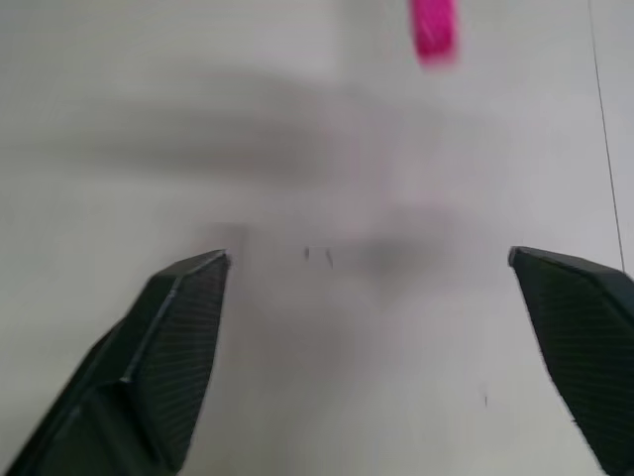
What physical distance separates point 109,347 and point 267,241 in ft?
0.24

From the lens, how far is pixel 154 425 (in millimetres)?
62

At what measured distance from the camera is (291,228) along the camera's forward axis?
13.4 centimetres

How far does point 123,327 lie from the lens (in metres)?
0.06

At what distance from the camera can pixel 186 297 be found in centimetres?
7.3

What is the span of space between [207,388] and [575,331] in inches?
2.99

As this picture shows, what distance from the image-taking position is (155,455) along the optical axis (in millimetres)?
66

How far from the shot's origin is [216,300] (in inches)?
3.60

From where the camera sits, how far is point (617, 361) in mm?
65

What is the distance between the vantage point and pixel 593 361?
71mm

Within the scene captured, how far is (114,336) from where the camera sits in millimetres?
62

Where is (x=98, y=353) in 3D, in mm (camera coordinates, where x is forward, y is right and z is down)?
(60, -33, 18)

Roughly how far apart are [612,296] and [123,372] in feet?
0.26

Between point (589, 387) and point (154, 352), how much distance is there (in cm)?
7.8

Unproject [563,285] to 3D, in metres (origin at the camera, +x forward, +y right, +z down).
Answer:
(0.079, 0.051, 0.010)

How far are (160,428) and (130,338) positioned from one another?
16 mm

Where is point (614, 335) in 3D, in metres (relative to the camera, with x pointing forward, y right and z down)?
(0.065, 0.051, 0.016)
